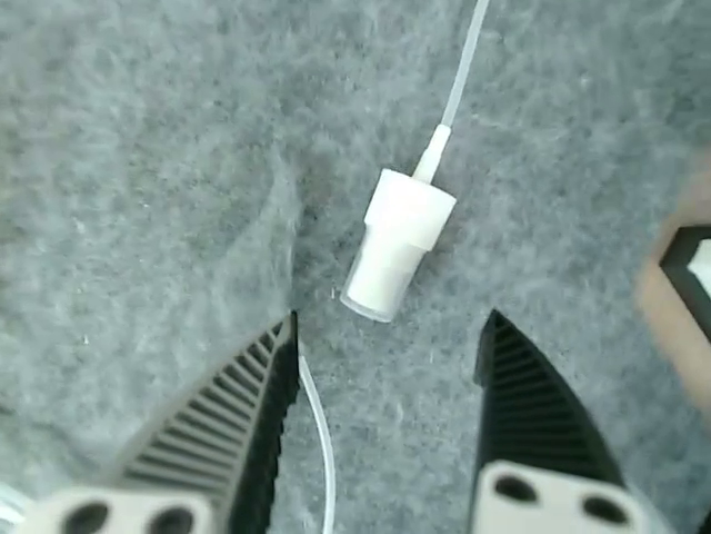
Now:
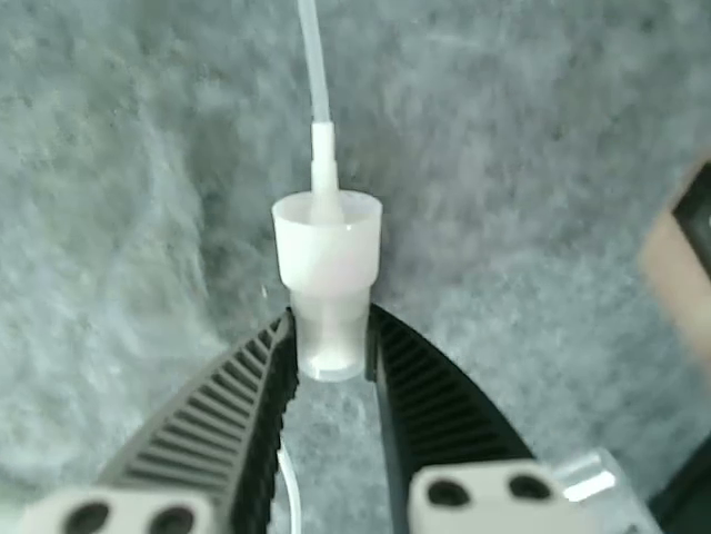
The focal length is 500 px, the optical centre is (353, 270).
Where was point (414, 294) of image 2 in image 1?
[453, 309]
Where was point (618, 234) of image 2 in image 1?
[615, 273]
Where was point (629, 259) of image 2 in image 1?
[626, 295]
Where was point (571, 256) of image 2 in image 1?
[578, 288]
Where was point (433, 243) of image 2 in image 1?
[469, 266]
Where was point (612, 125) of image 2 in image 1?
[604, 188]
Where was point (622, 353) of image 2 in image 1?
[628, 383]
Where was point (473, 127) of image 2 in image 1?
[502, 181]
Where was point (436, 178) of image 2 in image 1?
[473, 216]
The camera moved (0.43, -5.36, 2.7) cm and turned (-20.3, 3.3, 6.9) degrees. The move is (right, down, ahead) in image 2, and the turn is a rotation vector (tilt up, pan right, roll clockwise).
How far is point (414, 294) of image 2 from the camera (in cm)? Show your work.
Match in image 1: (453, 309)
Lens distortion: small
With the camera's turn undone = (453, 309) rotated by (20.3, -3.3, -6.9) degrees = (420, 118)
Shift in y = 118 - 294 = -176 px
Pixels from centre = 118 - 270 = -152 px
Depth = (focal length * move down - pixels from centre * move ahead) / shift = (500 * (-5.36) - (-152) * 2.7) / (-176) = (-2680 - (-410.4)) / (-176) = -2269.6 / (-176) = 12.9 cm
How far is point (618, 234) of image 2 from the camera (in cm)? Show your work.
Match in image 1: (615, 273)
Lens distortion: small
With the camera's turn undone = (615, 273) rotated by (20.3, -3.3, -6.9) degrees = (584, 59)
Shift in y = 59 - 234 = -175 px
Pixels from centre = 59 - 270 = -211 px
Depth = (focal length * move down - pixels from centre * move ahead) / shift = (500 * (-5.36) - (-211) * 2.7) / (-175) = (-2680 - (-569.7)) / (-175) = -2110.3 / (-175) = 12.1 cm
